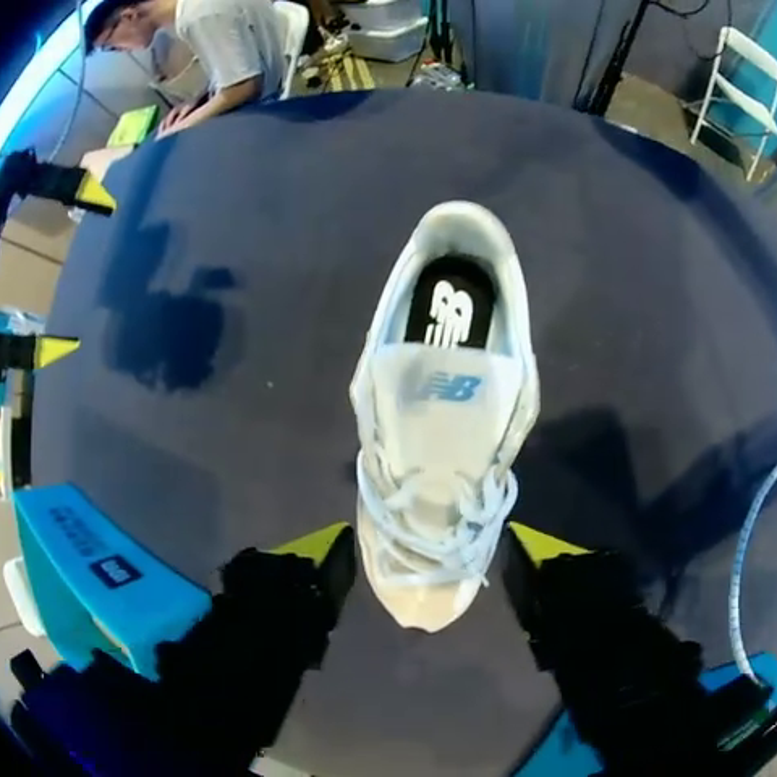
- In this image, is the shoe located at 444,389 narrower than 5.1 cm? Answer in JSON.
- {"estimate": false}
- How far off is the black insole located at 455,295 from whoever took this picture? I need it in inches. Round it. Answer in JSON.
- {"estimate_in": 8}
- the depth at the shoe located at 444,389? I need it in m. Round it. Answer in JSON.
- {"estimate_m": 0.17}
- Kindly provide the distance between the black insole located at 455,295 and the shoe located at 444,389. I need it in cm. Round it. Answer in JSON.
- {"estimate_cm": 6}
